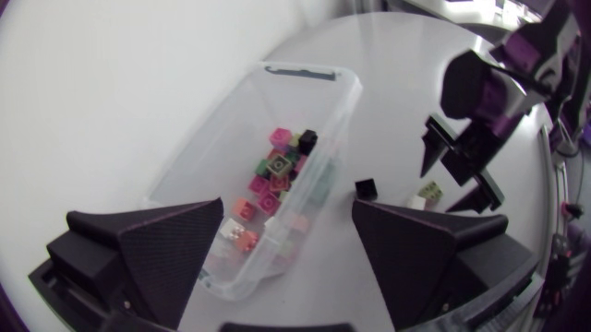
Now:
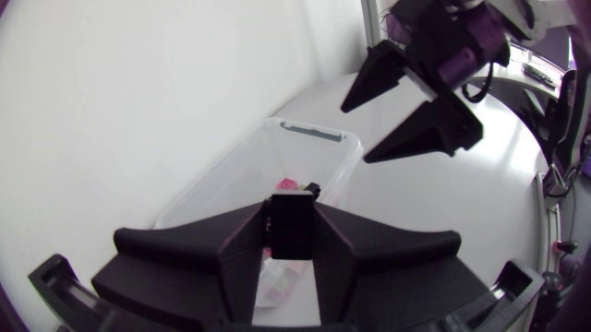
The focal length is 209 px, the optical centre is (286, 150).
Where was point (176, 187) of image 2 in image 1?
[167, 156]
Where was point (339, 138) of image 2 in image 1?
[332, 77]
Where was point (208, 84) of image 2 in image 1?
[185, 42]
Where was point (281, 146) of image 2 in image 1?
[269, 93]
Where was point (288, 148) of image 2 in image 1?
[277, 95]
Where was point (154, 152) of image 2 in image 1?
[138, 124]
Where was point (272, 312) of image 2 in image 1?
[280, 279]
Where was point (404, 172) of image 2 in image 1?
[405, 114]
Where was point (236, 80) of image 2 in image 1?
[215, 34]
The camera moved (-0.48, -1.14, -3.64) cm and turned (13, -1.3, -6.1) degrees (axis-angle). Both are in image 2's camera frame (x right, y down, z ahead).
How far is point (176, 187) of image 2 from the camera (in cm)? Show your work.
Match in image 1: (167, 156)
Lens distortion: too large to triangulate
Estimated depth ≈ 53.6 cm
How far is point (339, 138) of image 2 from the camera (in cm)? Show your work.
Match in image 1: (332, 77)
Lens distortion: small
Corrected for the turn = (332, 77) rotated by (-13, 1.3, 6.1) degrees = (339, 132)
Disparity in y = 132 - 138 = -6 px, too small to triangulate
Estimated depth ≈ 31.1 cm
